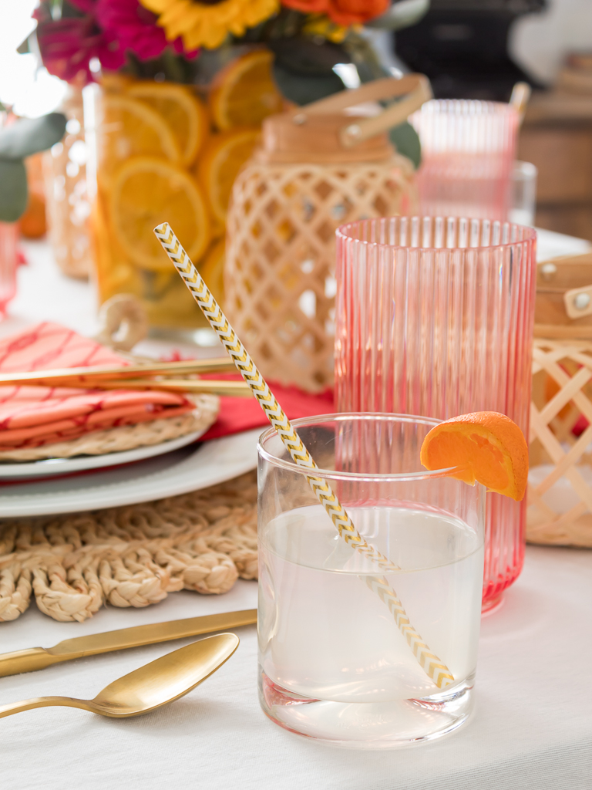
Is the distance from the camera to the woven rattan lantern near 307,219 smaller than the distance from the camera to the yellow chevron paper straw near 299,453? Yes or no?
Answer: no
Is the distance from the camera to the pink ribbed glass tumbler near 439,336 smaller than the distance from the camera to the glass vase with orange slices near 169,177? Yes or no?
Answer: yes
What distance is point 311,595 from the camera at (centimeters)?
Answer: ~52.8 cm
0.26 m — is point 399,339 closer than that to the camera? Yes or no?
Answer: no
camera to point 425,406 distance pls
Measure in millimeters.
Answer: ~607 mm
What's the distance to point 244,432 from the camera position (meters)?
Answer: ~0.711 m
